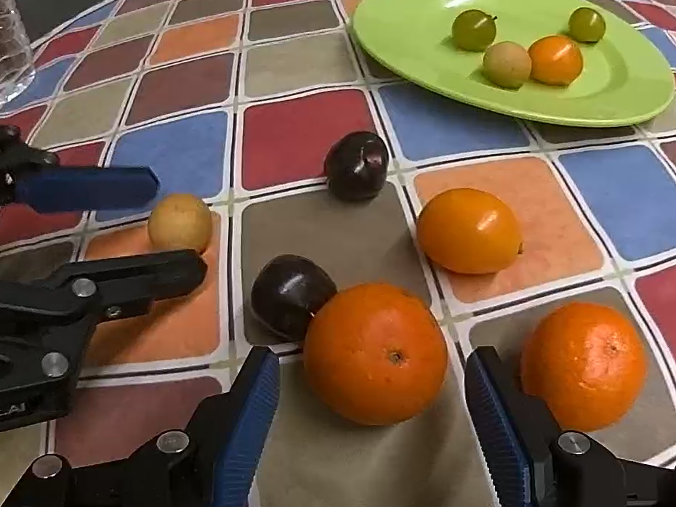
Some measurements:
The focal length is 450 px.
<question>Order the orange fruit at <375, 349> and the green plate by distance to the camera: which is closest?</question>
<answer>The orange fruit</answer>
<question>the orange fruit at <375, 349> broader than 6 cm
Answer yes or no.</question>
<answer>No</answer>
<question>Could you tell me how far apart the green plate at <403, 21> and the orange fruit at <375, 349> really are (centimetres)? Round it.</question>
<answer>About 25 cm</answer>
